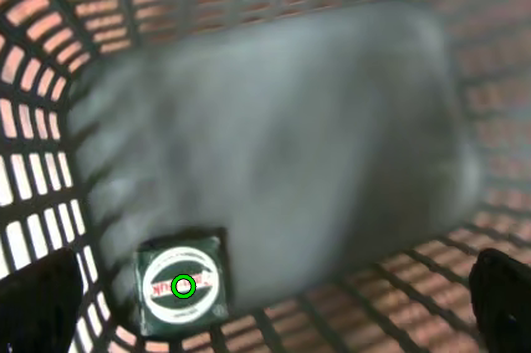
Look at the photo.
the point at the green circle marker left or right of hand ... left
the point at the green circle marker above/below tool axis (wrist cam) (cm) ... down 16.8
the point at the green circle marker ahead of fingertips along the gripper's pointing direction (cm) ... 15.0
